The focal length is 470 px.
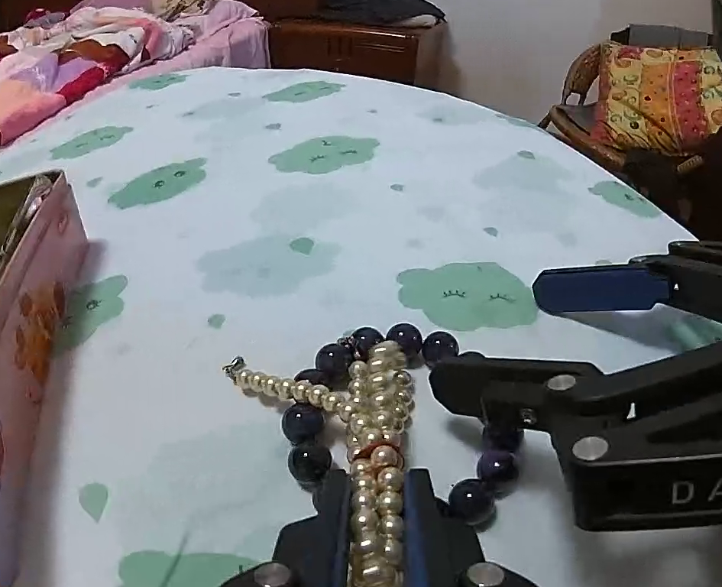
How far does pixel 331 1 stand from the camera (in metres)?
1.53

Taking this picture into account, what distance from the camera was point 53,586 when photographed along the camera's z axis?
0.10 meters

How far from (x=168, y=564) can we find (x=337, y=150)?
0.854 feet

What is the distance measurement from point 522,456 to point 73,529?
0.496 feet

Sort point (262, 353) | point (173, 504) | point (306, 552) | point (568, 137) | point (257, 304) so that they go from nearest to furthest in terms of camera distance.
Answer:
point (306, 552) → point (173, 504) → point (262, 353) → point (257, 304) → point (568, 137)

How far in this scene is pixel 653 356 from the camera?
0.570 ft

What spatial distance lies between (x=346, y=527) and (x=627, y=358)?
0.472ft

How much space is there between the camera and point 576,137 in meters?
0.93

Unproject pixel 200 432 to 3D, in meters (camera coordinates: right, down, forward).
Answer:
(-0.055, 0.046, 0.149)

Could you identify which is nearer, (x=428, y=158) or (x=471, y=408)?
(x=471, y=408)

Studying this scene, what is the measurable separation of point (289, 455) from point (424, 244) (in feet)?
0.43

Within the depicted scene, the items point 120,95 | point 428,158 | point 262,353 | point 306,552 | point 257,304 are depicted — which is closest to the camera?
point 306,552

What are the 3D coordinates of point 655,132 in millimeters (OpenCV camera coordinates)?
(638, -381, 852)

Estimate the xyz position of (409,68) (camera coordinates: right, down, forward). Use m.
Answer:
(0.153, -0.745, 1.416)

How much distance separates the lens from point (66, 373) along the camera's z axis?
0.17m

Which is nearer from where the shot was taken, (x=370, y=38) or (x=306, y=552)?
(x=306, y=552)

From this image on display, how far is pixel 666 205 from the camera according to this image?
79.8 centimetres

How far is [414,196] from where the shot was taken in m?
0.27

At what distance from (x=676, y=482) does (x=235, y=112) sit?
0.37 meters

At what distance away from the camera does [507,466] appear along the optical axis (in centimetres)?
13.2

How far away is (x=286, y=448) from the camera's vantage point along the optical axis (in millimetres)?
146

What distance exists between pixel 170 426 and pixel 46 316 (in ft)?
0.27
